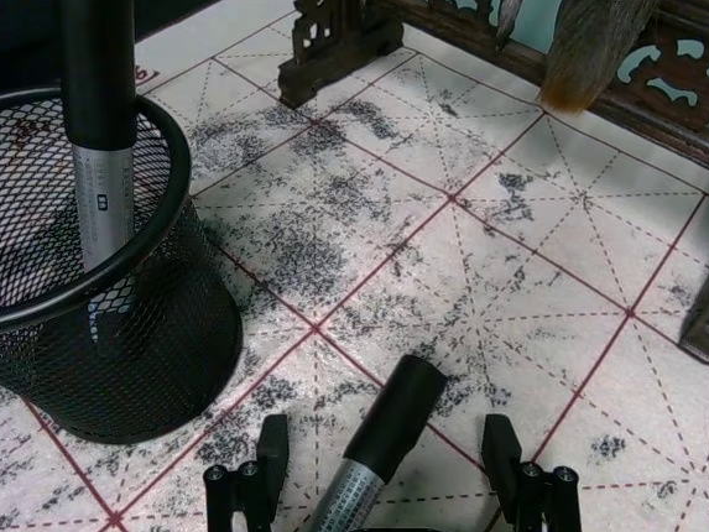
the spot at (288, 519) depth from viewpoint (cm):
16.6
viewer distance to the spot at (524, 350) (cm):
20.2
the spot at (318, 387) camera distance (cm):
19.3
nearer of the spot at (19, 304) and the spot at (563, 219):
spot at (19, 304)
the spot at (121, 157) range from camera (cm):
14.1
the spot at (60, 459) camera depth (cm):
17.7
